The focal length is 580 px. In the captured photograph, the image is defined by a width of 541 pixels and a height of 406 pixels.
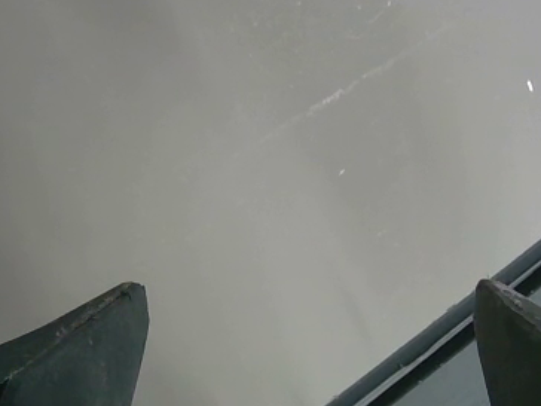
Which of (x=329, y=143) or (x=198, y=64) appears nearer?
(x=198, y=64)

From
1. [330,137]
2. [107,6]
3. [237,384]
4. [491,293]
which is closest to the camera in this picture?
[491,293]

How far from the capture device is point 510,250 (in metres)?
0.409

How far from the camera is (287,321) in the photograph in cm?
34.6

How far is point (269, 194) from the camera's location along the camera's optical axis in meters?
0.313

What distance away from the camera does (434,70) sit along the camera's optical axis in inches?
13.02

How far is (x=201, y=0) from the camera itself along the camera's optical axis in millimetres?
267

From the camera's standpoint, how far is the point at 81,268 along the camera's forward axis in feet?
0.930

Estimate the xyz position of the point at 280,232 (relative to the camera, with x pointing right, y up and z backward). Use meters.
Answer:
(0.006, -0.017, -0.323)

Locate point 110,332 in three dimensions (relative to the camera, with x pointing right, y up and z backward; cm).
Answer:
(-3.4, -2.7, -12.4)

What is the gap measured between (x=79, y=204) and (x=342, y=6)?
0.529ft

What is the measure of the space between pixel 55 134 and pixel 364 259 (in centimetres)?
19.1

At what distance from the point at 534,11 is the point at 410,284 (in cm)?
18.7

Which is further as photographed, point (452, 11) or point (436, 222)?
point (436, 222)

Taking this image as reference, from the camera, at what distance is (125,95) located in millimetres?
266

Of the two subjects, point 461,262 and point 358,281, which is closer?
point 358,281

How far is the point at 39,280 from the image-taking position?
0.277 meters

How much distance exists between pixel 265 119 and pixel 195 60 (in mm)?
47

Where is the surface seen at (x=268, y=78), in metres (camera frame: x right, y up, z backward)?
(-0.001, 0.062, -0.291)

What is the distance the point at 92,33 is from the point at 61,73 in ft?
0.071

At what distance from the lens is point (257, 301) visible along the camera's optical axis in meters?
0.332

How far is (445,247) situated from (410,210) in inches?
1.76

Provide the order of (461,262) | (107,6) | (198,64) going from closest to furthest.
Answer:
(107,6), (198,64), (461,262)
